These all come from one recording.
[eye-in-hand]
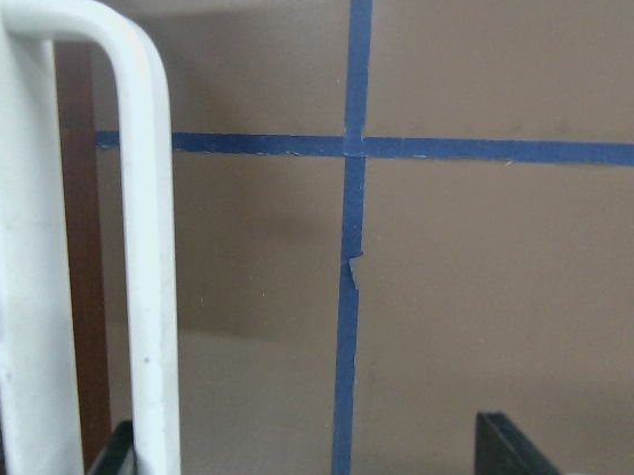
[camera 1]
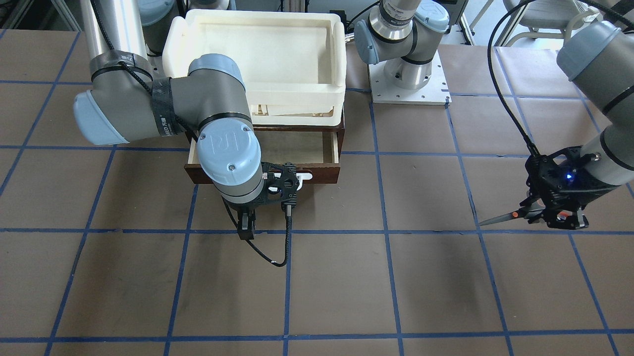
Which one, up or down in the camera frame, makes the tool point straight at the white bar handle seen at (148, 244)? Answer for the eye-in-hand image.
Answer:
up
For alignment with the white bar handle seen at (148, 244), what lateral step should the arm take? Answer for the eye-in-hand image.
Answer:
4.2 centimeters left
